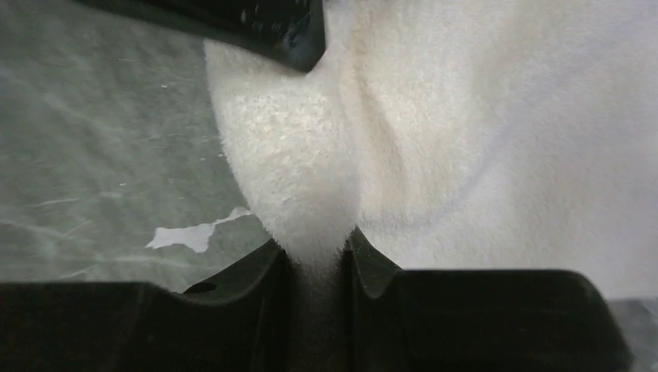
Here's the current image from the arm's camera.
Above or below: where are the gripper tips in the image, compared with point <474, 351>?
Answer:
Above.
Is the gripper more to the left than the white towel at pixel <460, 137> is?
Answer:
Yes.
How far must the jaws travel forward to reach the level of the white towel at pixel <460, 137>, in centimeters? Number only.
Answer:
2.4
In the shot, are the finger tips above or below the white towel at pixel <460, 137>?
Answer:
Below.
